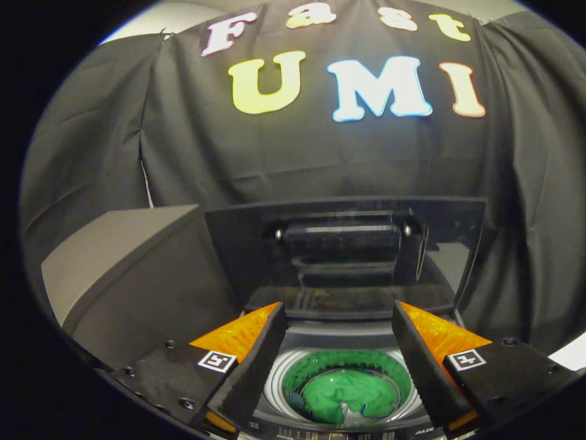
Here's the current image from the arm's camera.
The range from the camera to the point at (348, 191) is 32.2 inches.
Looking through the camera, the point at (250, 158) is about 34.4 inches away.
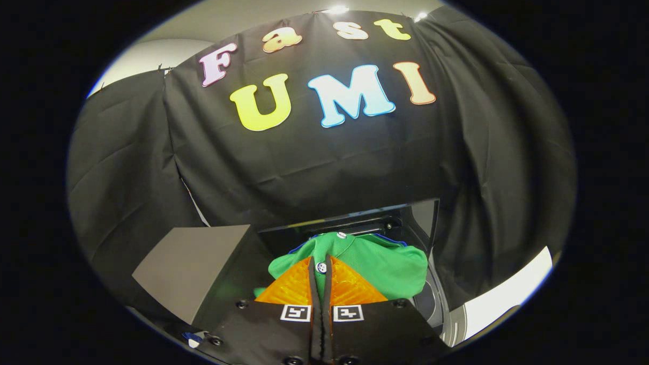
The range from the camera to the point at (388, 95) is 28.0 inches.
Looking through the camera, the point at (427, 142) is about 30.7 inches away.
